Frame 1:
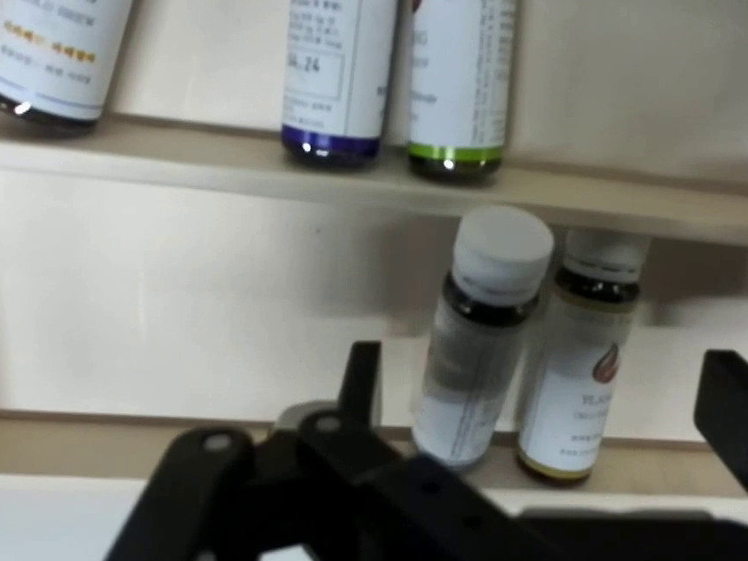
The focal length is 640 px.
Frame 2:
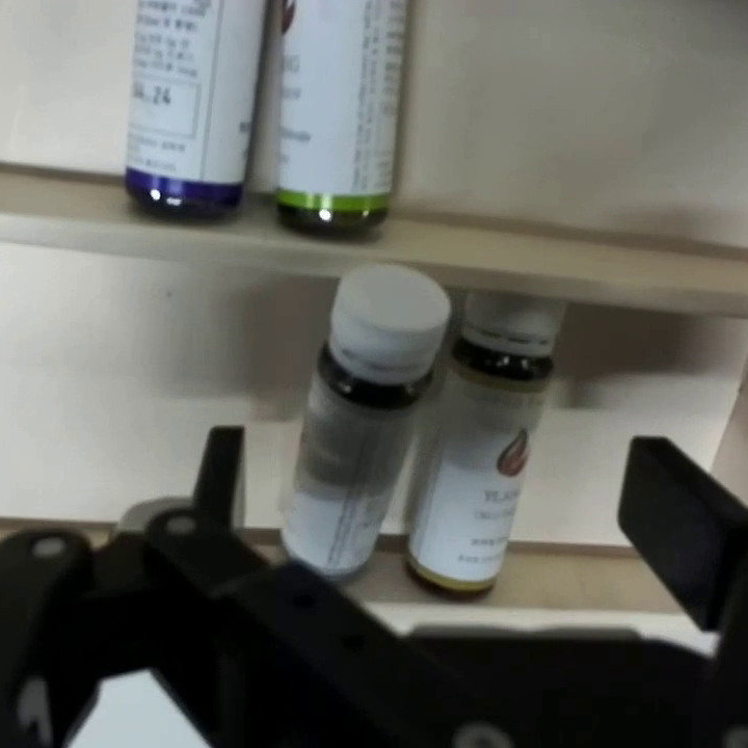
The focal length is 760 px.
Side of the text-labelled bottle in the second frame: right.
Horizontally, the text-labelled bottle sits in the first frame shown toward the right.
